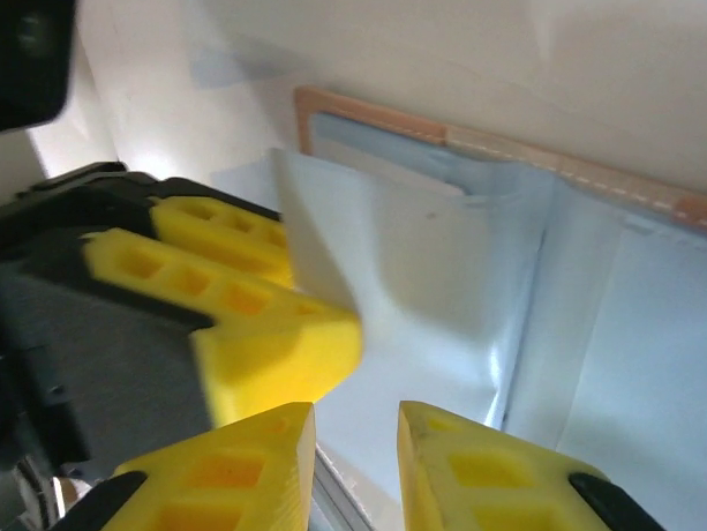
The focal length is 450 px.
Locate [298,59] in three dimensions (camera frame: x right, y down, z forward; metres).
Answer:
(-0.016, -0.061, 0.133)

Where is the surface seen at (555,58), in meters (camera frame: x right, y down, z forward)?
(0.032, -0.032, 0.070)

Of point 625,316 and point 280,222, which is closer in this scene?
point 625,316

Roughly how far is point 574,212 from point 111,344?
9.0 centimetres

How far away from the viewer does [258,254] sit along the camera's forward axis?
12.3 cm

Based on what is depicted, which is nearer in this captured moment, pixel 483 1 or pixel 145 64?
pixel 483 1

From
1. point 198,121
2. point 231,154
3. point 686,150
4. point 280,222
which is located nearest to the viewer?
point 686,150

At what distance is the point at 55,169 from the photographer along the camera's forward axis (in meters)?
0.555

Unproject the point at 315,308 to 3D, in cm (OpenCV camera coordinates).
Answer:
(-0.9, 1.0, 10.7)

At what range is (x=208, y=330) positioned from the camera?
8.8 centimetres

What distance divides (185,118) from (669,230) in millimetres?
254

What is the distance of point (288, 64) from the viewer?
139 mm

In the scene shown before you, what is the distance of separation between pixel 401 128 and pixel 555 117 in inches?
1.45

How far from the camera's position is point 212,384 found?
0.090 m

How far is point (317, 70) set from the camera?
0.415 feet

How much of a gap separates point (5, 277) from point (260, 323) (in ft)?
0.170

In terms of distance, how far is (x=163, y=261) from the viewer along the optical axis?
0.104m

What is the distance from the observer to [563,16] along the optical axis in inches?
2.64

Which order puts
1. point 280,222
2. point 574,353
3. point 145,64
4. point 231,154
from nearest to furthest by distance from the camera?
point 574,353 → point 280,222 → point 231,154 → point 145,64

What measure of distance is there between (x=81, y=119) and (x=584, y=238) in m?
0.627

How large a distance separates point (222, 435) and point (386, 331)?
0.051 meters

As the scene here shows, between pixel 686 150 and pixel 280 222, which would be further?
pixel 280 222

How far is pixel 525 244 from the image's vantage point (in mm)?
85
